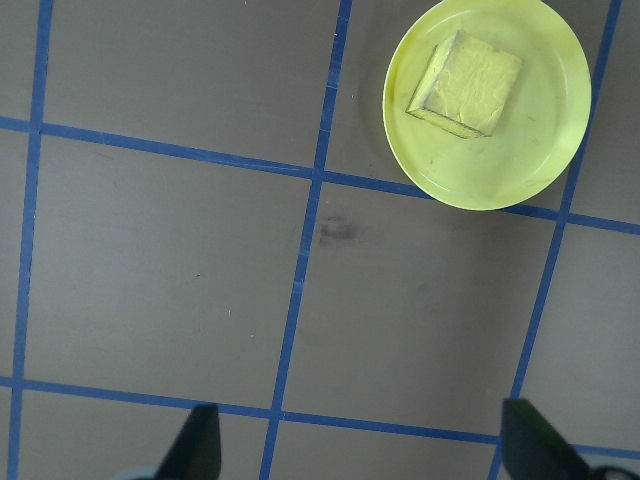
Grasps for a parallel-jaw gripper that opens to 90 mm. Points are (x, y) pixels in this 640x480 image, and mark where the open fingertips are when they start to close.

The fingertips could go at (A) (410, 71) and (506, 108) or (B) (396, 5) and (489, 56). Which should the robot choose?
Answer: A

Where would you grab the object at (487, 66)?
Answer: [[414, 64], [504, 113]]

